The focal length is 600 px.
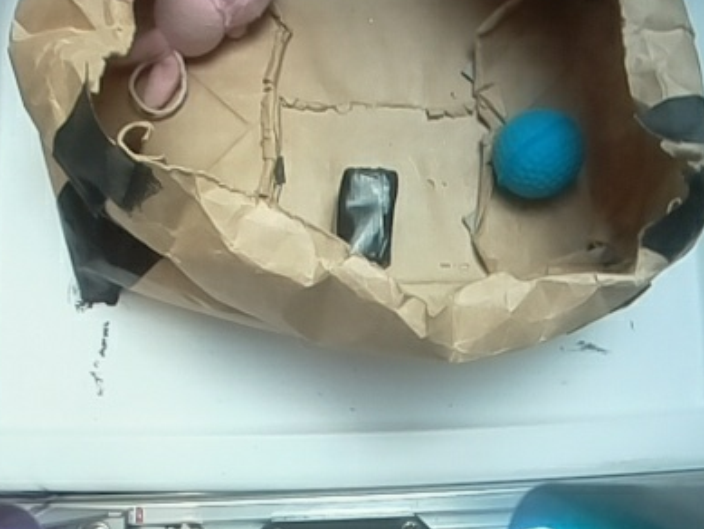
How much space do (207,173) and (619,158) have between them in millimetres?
201

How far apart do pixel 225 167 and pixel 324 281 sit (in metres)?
0.14

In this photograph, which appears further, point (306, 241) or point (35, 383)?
point (35, 383)

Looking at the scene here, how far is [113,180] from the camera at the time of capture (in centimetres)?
17.8

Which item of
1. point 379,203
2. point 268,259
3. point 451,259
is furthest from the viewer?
point 451,259

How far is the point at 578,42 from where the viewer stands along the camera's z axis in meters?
0.33

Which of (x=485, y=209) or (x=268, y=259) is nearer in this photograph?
(x=268, y=259)

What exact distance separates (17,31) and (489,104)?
0.22 m

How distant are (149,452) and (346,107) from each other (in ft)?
0.65

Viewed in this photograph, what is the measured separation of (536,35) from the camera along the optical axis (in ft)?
1.08

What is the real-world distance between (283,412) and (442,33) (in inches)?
8.27

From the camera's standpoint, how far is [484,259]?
304 mm

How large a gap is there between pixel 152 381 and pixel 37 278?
3.10 inches

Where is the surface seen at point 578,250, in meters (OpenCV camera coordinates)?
(0.111, -0.007, 0.310)

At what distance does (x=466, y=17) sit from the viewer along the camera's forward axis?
1.081ft

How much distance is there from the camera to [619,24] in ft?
0.74

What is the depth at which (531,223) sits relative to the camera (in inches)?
12.30

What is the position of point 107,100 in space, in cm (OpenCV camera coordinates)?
(-12.2, -8.4, 29.6)

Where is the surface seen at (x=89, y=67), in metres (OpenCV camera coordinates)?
(-0.083, -0.063, 0.185)

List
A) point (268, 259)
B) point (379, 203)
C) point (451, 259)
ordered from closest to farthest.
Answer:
point (268, 259) < point (379, 203) < point (451, 259)

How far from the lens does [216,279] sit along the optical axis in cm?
19.2

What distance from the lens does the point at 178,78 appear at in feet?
0.98

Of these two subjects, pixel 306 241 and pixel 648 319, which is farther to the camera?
pixel 648 319
